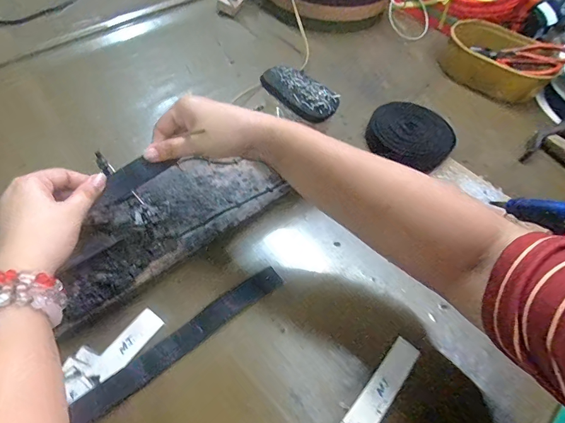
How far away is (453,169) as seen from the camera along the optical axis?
21.63 inches

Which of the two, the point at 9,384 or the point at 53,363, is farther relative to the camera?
the point at 53,363

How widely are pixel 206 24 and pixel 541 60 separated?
1.998 feet

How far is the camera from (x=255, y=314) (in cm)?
38.9

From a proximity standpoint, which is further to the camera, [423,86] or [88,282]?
[423,86]

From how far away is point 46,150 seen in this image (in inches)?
19.79

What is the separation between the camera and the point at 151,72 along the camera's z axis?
61.1 cm

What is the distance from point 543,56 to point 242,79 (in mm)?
525

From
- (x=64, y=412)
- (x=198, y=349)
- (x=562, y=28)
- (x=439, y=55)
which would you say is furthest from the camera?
(x=562, y=28)

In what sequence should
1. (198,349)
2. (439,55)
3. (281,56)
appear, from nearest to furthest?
1. (198,349)
2. (281,56)
3. (439,55)

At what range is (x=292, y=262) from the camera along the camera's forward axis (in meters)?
0.431

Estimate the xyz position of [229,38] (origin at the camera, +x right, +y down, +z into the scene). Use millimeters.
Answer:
(-103, -333, 676)

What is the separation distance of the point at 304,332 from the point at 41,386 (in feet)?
0.833

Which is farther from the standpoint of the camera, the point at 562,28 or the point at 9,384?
the point at 562,28

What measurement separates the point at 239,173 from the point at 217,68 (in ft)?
0.862

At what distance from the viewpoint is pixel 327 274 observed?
0.433m

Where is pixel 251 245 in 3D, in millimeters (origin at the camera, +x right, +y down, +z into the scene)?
(-39, 41, 430)

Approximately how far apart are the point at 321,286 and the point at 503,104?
0.519 meters

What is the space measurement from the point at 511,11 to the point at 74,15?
83.5 centimetres

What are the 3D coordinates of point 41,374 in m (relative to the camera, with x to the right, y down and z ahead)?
(-0.147, 0.100, 0.204)

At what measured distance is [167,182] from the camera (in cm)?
43.7

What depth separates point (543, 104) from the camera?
66.3cm

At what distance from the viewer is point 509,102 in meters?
0.676
